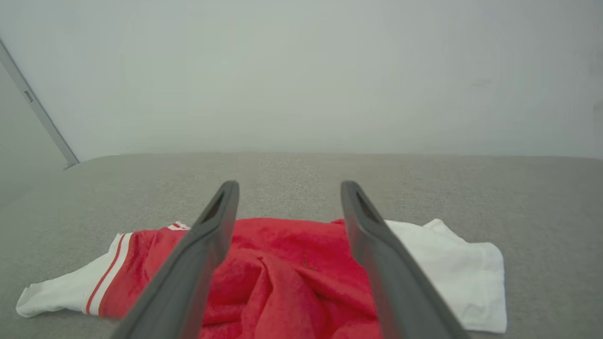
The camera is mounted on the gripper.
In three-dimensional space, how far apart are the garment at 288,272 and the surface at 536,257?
23.0 centimetres
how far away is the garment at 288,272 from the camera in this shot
19.8 centimetres
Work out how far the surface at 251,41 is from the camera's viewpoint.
54.2 centimetres
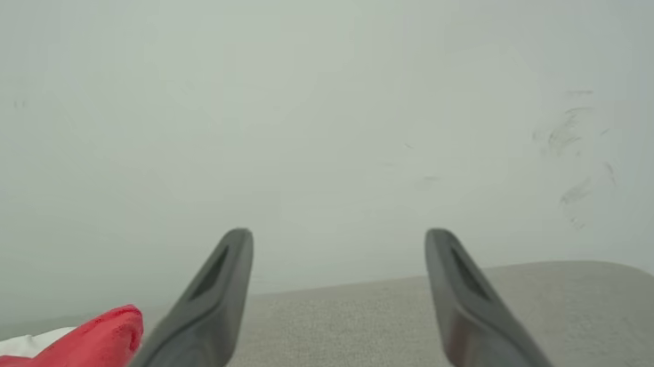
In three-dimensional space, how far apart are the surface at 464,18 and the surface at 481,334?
57.2 centimetres
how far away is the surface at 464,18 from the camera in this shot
57.2 centimetres
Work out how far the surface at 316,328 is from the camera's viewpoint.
40.1 centimetres
